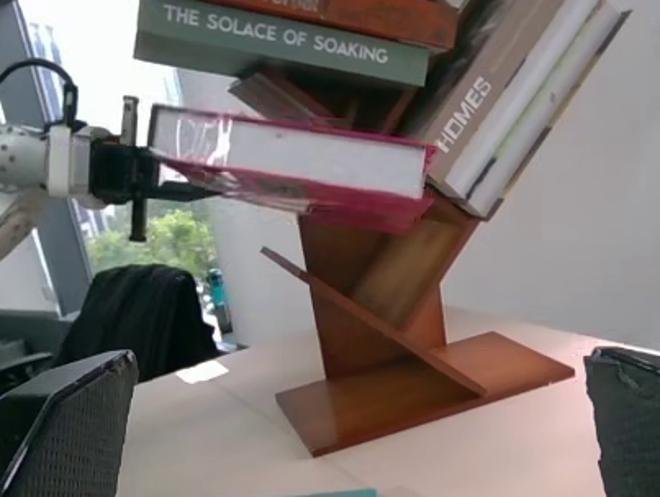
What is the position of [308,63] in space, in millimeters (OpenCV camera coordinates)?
(-16, -133, 480)

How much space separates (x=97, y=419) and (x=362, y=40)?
44.1 centimetres

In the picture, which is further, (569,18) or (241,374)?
(241,374)

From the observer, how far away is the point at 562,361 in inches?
25.48

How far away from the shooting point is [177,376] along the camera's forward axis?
0.829m

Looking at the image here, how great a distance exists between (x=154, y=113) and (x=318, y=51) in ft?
0.450

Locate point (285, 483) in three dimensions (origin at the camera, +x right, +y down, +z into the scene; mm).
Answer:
(-36, 190, 511)

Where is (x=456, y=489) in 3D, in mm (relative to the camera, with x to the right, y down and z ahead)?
(91, 174, 458)

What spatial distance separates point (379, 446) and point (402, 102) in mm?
284

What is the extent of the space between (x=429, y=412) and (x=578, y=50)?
32.7 centimetres

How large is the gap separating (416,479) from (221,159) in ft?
0.908

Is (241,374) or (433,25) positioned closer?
(433,25)

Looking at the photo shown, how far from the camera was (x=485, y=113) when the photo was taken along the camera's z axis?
527mm

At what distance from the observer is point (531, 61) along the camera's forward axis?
530mm

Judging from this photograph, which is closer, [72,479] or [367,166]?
[72,479]

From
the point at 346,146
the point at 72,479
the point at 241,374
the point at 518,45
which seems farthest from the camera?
the point at 241,374

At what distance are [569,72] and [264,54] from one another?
253 mm

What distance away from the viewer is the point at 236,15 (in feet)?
1.503

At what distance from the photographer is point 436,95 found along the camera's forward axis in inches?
21.06

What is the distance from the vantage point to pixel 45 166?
0.472 m

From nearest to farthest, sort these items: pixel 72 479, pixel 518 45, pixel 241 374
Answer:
pixel 72 479
pixel 518 45
pixel 241 374

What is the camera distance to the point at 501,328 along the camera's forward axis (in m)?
0.758

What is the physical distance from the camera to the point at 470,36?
0.539 m
